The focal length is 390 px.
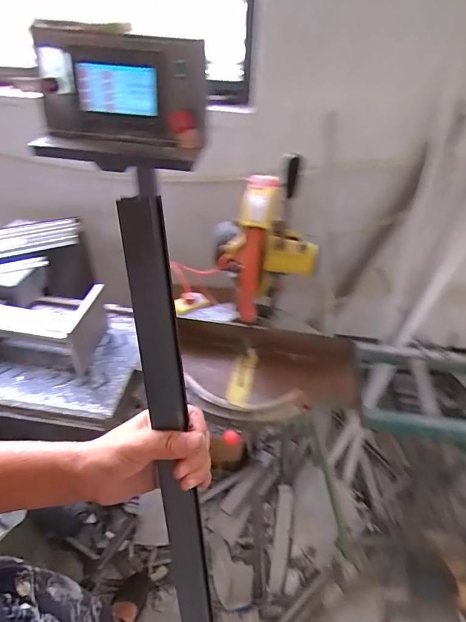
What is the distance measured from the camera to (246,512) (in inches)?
52.49

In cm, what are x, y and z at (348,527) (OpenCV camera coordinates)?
(39.3, 73.7, 132.5)

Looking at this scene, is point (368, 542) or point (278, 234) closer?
point (278, 234)

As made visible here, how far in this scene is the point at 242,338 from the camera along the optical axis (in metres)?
1.053

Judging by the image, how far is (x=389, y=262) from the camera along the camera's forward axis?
1253 mm

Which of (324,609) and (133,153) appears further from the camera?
(324,609)

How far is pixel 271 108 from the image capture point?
1.274m

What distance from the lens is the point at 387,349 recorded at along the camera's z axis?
1081mm

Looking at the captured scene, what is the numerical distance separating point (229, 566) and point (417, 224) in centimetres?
122.7

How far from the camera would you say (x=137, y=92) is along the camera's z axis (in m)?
0.848

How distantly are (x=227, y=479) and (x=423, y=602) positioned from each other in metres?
0.685

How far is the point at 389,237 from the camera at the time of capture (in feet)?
4.161

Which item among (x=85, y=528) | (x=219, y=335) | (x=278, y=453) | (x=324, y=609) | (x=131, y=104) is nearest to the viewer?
(x=131, y=104)

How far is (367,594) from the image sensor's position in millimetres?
1211

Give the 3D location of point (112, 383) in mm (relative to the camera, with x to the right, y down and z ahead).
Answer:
(-300, 181, 967)

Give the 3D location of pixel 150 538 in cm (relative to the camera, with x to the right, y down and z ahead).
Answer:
(-27.2, 74.8, 128.1)

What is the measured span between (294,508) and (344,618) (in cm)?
32.2

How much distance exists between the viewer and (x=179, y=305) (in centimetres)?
119.0

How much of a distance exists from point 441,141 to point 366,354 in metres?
0.616

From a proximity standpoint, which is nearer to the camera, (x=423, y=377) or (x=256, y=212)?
(x=256, y=212)

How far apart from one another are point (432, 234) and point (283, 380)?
58.3 cm

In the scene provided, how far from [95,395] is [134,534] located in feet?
2.082

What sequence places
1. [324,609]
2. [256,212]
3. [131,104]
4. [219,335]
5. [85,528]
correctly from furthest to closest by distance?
[85,528] → [324,609] → [219,335] → [131,104] → [256,212]
